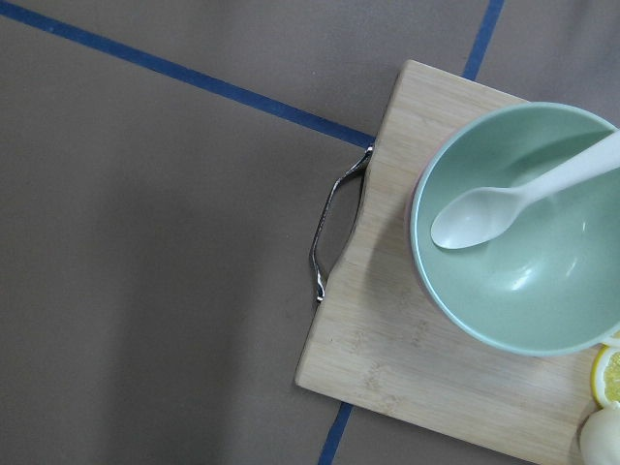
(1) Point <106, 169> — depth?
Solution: 12.3 in.
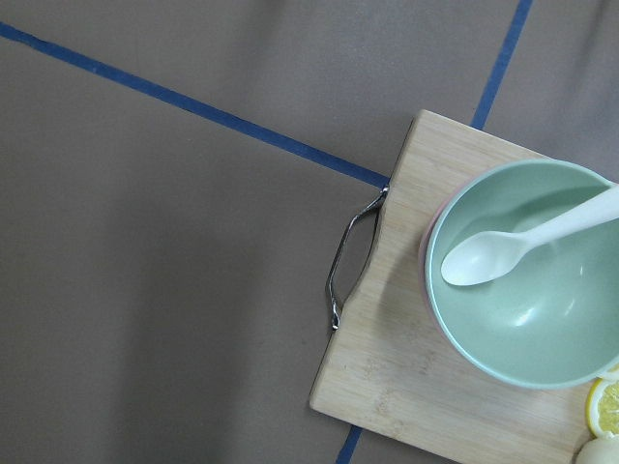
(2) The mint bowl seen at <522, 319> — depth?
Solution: 12.2 in.
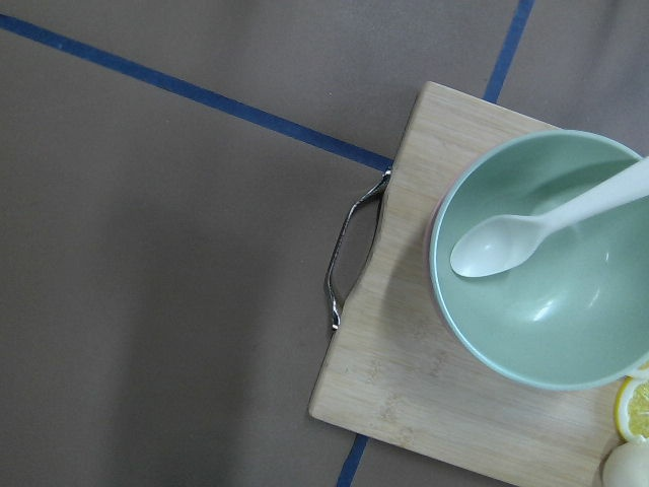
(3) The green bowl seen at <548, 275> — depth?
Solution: 11.7 in.
